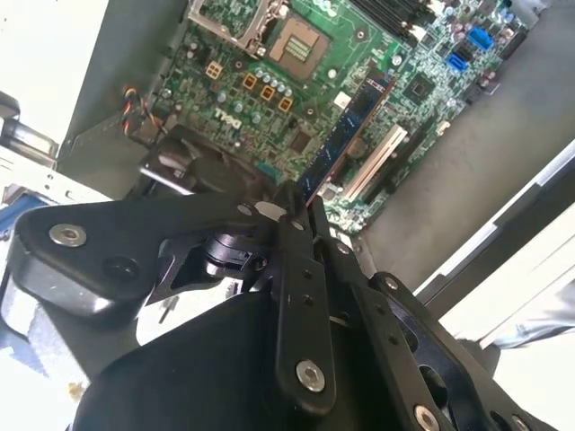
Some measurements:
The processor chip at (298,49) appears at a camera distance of 302 millimetres.
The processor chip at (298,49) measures 40 millimetres across.
